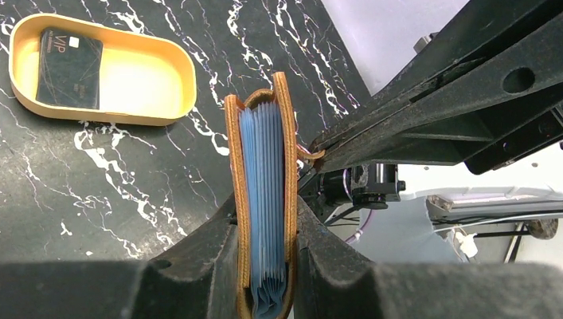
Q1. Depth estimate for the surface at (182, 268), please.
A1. 7.0 cm.

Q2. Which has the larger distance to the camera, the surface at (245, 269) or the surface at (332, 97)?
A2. The surface at (332, 97).

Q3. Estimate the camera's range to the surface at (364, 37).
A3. 71.0 cm.

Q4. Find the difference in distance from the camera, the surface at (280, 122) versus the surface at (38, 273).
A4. 6.8 cm.

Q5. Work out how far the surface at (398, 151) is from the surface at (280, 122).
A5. 8.4 cm.

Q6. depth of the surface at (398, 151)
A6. 16.3 cm.

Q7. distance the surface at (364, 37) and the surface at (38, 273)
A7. 75.2 cm.

